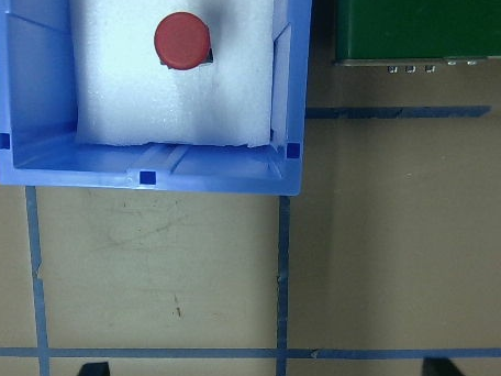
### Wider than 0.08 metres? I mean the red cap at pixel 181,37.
No

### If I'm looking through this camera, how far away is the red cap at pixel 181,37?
The red cap at pixel 181,37 sits about 34.4 centimetres away.

